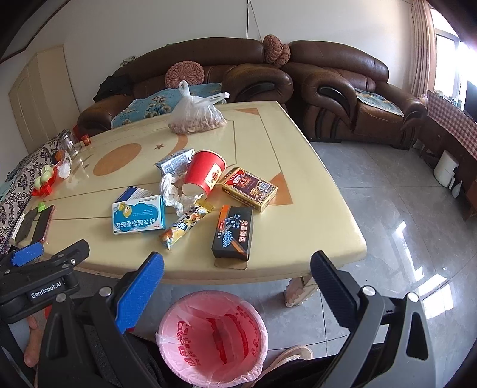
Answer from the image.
Q1. nearer the camera? the black box or the red cup @ (207,166)
A: the black box
B: the red cup
A1. A

Q2. Is the black box more than 3 centimetres in width?
A: Yes
B: No
A2. A

Q3. How wide does the hand have to open to take the red cup @ (207,166)?
A: 13.1 centimetres
B: 6.0 centimetres
C: 28.6 centimetres
A3. B

